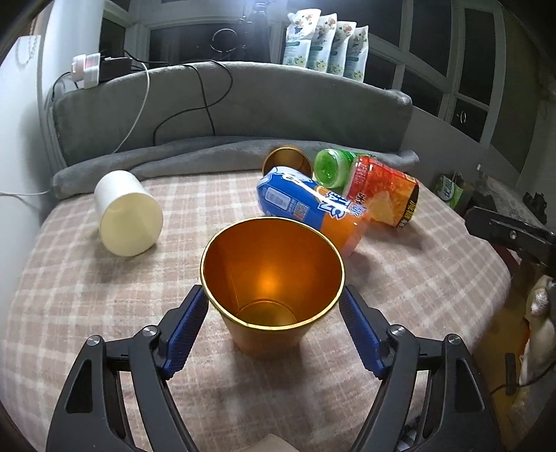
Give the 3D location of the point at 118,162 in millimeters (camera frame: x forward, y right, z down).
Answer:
(285, -270, -119)

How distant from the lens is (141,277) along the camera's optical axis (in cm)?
17.9

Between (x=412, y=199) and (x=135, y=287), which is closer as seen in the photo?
(x=135, y=287)

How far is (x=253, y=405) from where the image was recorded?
109 millimetres

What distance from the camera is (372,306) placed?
180 millimetres

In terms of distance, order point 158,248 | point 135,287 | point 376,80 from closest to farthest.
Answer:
point 135,287 → point 158,248 → point 376,80

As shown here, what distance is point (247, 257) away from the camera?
14.0 centimetres

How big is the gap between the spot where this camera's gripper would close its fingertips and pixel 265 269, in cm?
2.1

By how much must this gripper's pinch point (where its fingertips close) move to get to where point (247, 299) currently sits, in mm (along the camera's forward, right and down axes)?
(29, -21, 18)

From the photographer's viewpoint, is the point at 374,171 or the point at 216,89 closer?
the point at 374,171

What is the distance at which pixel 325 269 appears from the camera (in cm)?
12.1

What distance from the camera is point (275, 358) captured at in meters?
0.14

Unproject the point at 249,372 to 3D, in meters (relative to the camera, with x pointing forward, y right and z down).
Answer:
(0.129, -0.018, 0.101)

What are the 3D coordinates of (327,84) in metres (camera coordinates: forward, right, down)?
(0.341, 0.104, -0.289)

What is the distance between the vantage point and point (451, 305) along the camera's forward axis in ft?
0.58

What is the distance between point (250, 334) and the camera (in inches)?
3.35

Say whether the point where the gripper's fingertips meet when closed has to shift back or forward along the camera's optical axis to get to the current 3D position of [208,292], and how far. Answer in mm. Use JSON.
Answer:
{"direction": "back", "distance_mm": 43}

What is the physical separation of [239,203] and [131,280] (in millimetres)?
172

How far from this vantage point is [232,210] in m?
0.28

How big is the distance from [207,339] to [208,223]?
0.15m

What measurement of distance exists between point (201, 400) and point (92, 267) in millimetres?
183

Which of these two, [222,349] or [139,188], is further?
[139,188]

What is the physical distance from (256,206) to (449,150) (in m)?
0.75

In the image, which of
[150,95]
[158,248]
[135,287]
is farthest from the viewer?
[150,95]

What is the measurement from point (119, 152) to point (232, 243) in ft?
1.10

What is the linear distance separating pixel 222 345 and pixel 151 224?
140 mm

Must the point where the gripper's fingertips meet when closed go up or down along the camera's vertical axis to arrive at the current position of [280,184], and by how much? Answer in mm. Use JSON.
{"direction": "up", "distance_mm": 84}
